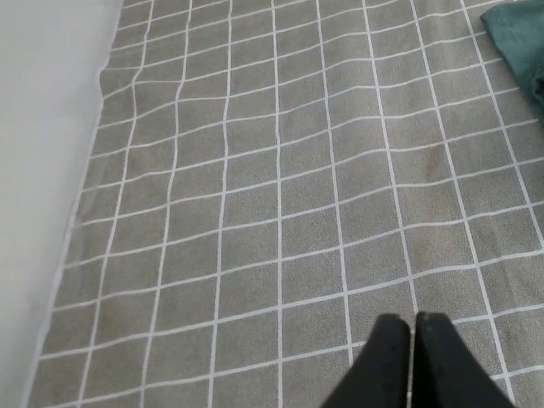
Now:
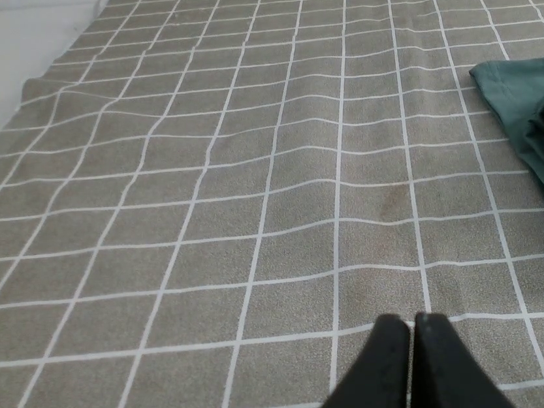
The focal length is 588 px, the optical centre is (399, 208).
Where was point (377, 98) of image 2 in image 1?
[403, 54]
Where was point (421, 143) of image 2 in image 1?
[448, 102]
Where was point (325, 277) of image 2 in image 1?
[394, 233]
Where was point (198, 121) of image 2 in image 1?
[258, 98]
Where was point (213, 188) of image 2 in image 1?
[290, 165]
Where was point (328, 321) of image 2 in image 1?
[403, 269]
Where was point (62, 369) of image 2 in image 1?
[230, 326]
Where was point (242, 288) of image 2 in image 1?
[337, 251]
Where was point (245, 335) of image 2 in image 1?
[348, 287]
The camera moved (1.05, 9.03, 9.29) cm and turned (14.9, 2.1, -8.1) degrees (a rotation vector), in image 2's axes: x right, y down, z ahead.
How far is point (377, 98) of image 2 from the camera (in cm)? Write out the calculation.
Same point in image 1: (403, 54)
Lens distortion: small
With the camera's turn undone = (403, 54) rotated by (-14.9, -2.1, 8.1) degrees = (392, 210)
Shift in y = 210 - 98 = 112 px
Pixels from centre = 210 - 208 = 2 px
Depth = (focal length × move down - pixels from centre × move ahead) / shift = (588 × 9.03 - 2 × 9.29) / 112 = (5309.64 - 18.58) / 112 = 5291.06 / 112 = 47.2 cm
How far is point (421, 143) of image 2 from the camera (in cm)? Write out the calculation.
Same point in image 1: (448, 102)
Lens distortion: small
With the camera's turn undone = (448, 102) rotated by (-14.9, -2.1, 8.1) degrees = (429, 262)
Shift in y = 262 - 143 = 119 px
Pixels from centre = 262 - 208 = 54 px
Depth = (focal length × move down - pixels from centre × move ahead) / shift = (588 × 9.03 - 54 × 9.29) / 119 = (5309.64 - 501.66) / 119 = 4807.98 / 119 = 40.4 cm
